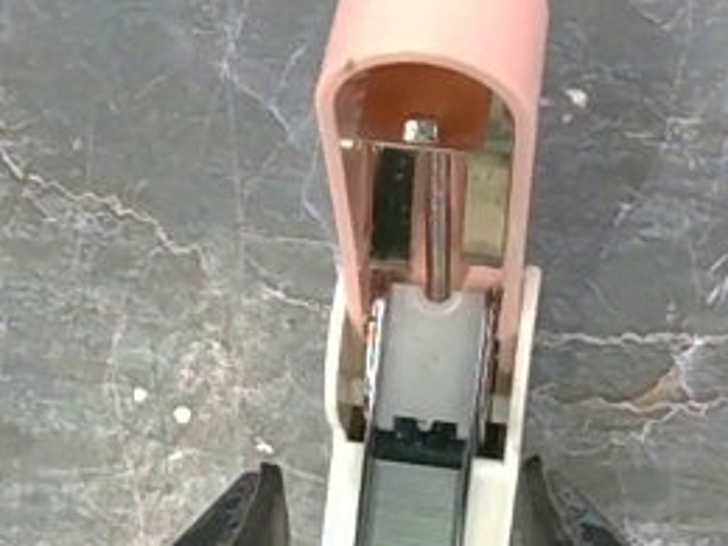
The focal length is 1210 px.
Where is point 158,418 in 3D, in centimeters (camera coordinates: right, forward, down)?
(-3.2, 18.9, 2.3)

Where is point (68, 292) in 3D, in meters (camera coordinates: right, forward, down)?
(-0.046, 0.192, 0.003)

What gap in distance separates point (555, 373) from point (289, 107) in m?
0.058

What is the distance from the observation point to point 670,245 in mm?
180

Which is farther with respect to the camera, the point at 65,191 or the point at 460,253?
the point at 65,191

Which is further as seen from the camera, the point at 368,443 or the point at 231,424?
the point at 231,424

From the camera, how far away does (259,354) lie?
18.7cm

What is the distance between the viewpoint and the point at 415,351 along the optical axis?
0.159 metres

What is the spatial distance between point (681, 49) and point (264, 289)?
0.073 metres

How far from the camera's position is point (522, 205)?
0.437 feet

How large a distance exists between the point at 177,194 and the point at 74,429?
0.040 m

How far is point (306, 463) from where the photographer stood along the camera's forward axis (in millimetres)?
185

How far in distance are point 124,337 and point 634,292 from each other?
79 millimetres

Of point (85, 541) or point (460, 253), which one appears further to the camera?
point (85, 541)

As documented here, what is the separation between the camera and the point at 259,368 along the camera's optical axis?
0.187 meters

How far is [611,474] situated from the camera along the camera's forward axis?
0.587 ft

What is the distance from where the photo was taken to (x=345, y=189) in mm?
135

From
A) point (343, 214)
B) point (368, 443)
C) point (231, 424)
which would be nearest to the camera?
point (343, 214)

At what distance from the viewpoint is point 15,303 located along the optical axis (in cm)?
19.3

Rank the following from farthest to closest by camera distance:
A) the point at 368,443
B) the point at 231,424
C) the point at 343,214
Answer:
the point at 231,424, the point at 368,443, the point at 343,214

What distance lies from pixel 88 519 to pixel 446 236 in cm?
8.3

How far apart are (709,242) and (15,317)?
10.8 centimetres

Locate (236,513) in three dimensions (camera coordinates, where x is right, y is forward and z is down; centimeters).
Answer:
(-1.3, 12.5, 2.5)
